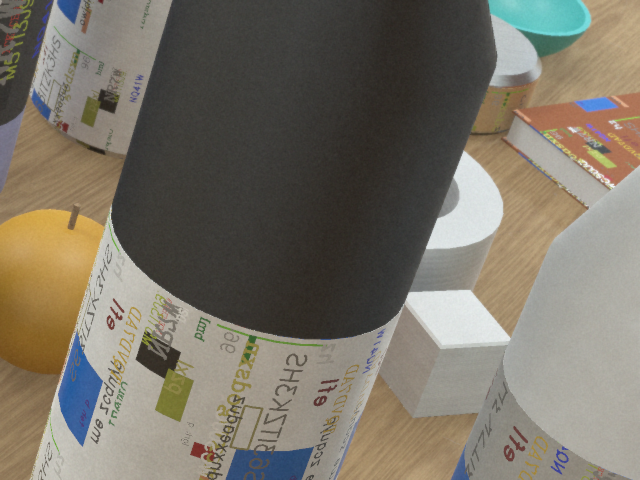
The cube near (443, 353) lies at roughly 83.7 cm from the camera.
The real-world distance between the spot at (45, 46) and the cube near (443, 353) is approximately 23.8 cm.
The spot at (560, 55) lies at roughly 119.2 cm from the camera.
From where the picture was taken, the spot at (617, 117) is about 110.4 cm away.
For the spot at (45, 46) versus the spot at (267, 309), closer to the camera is the spot at (267, 309).
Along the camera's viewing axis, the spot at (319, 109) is 54.9 cm out.
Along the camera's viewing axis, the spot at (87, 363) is 61.8 cm out.
